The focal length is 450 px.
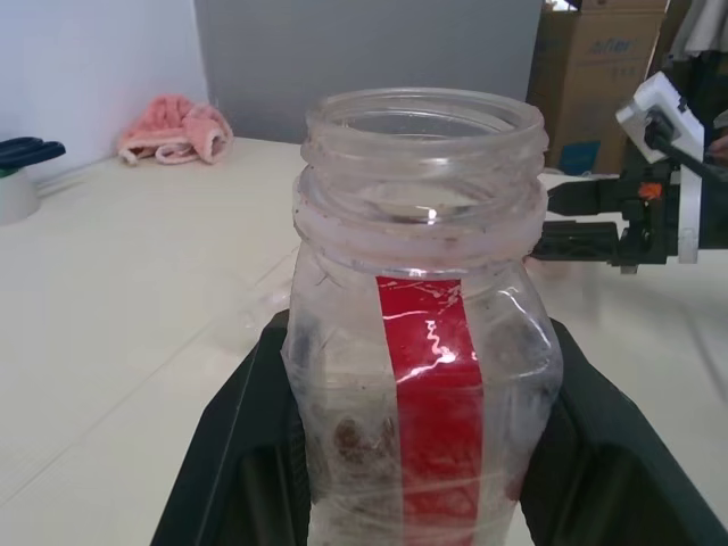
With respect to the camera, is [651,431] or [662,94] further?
[662,94]

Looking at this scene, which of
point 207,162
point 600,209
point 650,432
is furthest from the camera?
point 207,162

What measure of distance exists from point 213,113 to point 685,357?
691 mm

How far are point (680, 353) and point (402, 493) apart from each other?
29.3 centimetres

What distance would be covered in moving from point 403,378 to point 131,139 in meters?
0.716

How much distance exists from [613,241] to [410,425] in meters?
0.251

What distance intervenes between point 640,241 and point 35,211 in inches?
22.95

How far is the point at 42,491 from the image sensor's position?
20.8 centimetres

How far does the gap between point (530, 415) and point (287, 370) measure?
0.116ft

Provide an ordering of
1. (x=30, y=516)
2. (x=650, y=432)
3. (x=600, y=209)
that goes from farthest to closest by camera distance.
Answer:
(x=600, y=209)
(x=30, y=516)
(x=650, y=432)

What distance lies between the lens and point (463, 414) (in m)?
0.060

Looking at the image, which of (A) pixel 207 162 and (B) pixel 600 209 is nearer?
(B) pixel 600 209

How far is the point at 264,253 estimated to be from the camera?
40.8cm

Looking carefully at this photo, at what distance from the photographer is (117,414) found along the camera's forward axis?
0.248 m

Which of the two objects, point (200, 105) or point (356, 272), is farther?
point (200, 105)

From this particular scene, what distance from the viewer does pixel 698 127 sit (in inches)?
9.41

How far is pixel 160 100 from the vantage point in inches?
26.20

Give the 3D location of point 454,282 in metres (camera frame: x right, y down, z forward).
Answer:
(0.013, 0.001, 0.064)

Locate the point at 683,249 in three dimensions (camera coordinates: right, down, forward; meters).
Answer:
(0.179, -0.015, 0.250)

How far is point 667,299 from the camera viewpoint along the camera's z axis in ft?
1.092

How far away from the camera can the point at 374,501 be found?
6.6cm

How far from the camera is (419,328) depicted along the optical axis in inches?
2.46

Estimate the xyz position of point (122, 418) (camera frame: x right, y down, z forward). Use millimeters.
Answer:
(-133, 78, 245)
